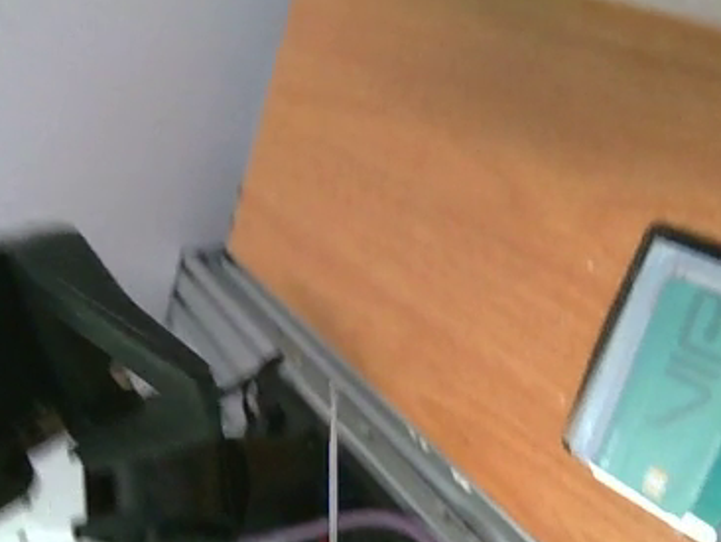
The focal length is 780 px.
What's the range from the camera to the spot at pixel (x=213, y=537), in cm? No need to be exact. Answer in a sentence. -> Relative to the camera, the spot at pixel (x=213, y=537) sits at a depth of 42 centimetres.
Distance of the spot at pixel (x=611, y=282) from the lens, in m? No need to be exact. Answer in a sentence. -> Along the camera's viewing axis, the spot at pixel (x=611, y=282) is 0.34 metres out.
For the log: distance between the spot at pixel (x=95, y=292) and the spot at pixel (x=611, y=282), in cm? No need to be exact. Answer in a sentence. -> The estimated distance from the spot at pixel (x=611, y=282) to the spot at pixel (x=95, y=292) is 23 centimetres.
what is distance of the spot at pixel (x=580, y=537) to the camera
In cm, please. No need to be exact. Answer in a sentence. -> In camera coordinates, the spot at pixel (x=580, y=537) has a depth of 33 centimetres.
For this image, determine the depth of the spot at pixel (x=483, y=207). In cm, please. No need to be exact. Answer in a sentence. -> From where the picture was taken, the spot at pixel (x=483, y=207) is about 41 centimetres away.
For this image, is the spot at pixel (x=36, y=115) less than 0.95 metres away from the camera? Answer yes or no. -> Yes.
